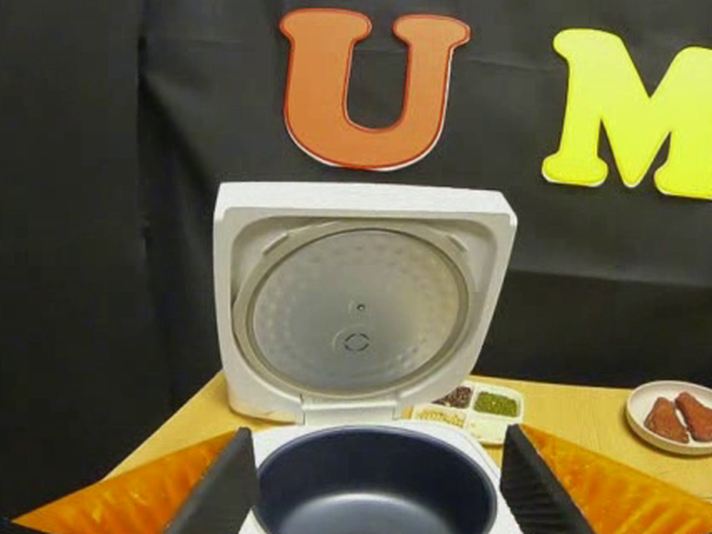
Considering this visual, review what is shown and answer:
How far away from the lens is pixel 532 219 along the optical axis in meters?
0.843

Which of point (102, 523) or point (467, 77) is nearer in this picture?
point (102, 523)

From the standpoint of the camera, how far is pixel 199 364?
38.96 inches

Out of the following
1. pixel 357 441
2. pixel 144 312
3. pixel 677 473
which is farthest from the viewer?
pixel 144 312

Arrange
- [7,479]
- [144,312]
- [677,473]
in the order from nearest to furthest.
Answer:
[677,473] → [7,479] → [144,312]

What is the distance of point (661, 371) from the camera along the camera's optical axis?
2.860 ft

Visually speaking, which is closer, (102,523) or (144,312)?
(102,523)

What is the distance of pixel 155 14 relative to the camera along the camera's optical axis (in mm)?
783

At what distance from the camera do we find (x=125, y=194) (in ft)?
2.762

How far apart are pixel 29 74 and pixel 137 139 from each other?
0.266 meters

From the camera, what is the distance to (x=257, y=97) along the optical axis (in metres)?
0.837

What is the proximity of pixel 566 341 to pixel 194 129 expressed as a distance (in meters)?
0.766

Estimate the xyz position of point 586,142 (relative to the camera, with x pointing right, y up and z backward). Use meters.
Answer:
(0.379, 0.227, -0.797)

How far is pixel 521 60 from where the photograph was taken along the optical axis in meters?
0.779

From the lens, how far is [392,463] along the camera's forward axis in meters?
0.482

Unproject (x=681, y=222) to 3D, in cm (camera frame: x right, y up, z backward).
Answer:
(56.1, 7.3, -79.8)

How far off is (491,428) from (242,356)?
41.0 centimetres

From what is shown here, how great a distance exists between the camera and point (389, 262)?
0.399 meters

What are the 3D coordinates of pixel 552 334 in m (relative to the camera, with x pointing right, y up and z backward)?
(0.338, -0.140, -0.876)

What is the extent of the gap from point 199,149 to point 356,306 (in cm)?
57.9

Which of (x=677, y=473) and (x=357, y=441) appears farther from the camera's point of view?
(x=677, y=473)

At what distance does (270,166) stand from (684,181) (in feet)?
2.333

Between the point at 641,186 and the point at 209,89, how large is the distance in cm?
75.9
